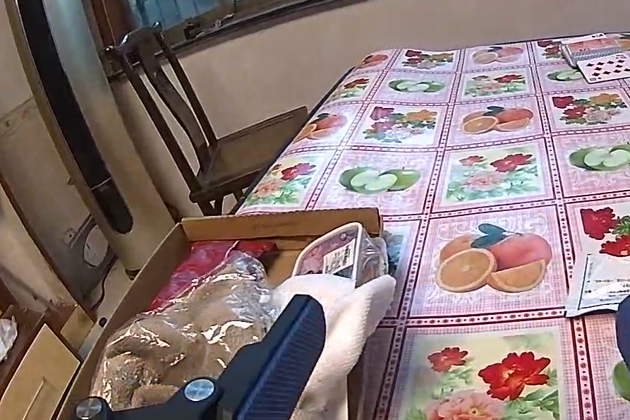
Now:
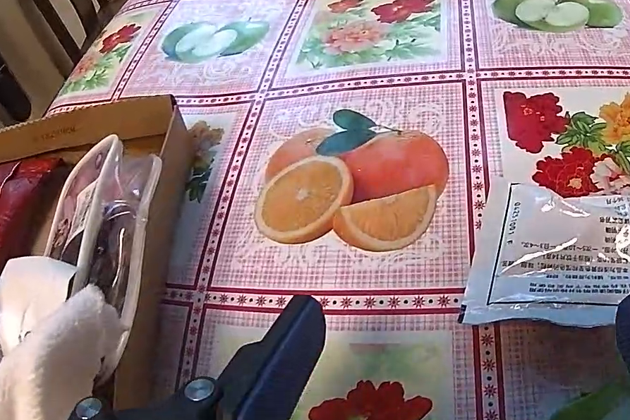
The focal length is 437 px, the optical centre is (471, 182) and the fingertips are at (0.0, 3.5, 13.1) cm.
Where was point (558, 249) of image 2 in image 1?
[614, 281]
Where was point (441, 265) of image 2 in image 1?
[551, 296]
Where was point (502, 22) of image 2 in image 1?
[576, 168]
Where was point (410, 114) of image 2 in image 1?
[525, 224]
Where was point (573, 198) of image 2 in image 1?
[622, 257]
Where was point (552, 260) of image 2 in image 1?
[611, 286]
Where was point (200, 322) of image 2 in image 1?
[403, 335]
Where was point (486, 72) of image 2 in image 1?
[569, 198]
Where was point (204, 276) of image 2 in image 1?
[404, 311]
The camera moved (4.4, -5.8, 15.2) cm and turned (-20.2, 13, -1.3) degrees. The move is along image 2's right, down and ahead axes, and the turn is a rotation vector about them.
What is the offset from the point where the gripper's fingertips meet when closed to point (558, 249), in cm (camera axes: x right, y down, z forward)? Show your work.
Match in image 1: (614, 281)
Lens distortion: too large to triangulate
Estimated depth: about 17.4 cm
Right of the camera = (x - centre x) * depth / focal length = (558 - 471) * 17.4 / 437 = 3.5 cm
Down from the camera = (y - centre y) * depth / focal length = (249 - 182) * 17.4 / 437 = 2.7 cm
Offset = (right, down, depth) - fingertips = (3.5, 2.7, 17.4) - (0.0, 3.5, 13.1) = (3.5, -0.8, 4.3) cm
Between the fingers? no
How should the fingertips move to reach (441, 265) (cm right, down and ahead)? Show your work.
Match in image 1: (551, 296)
Lens distortion: too large to triangulate
Estimated depth: about 17.8 cm
Right of the camera = (x - centre x) * depth / focal length = (441 - 471) * 17.8 / 437 = -1.2 cm
Down from the camera = (y - centre y) * depth / focal length = (265 - 182) * 17.8 / 437 = 3.4 cm
Offset = (right, down, depth) - fingertips = (-1.2, 3.4, 17.8) - (0.0, 3.5, 13.1) = (-1.2, -0.1, 4.7) cm
Between the fingers? no
